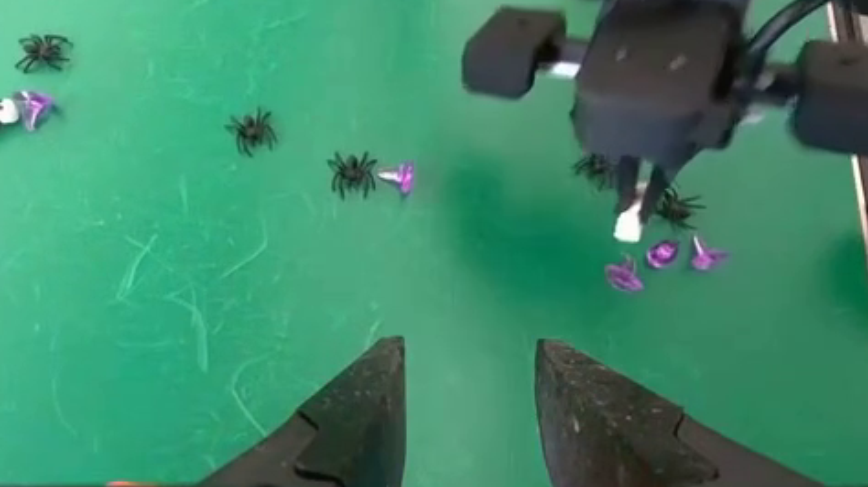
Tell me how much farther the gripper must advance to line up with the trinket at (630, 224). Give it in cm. The trinket at (630, 224) is 22.9 centimeters ahead.
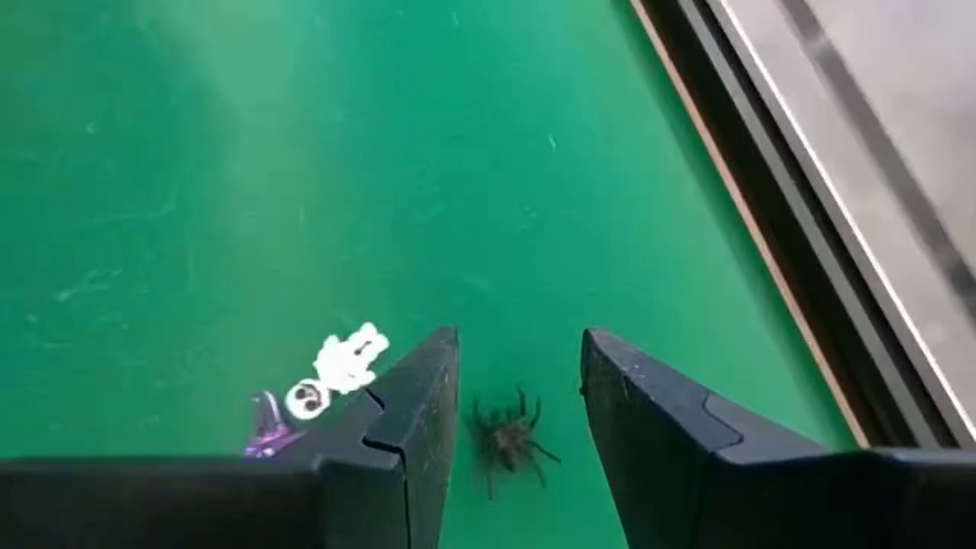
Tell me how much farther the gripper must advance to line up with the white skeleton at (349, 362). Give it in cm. The white skeleton at (349, 362) is 4.5 centimeters ahead.
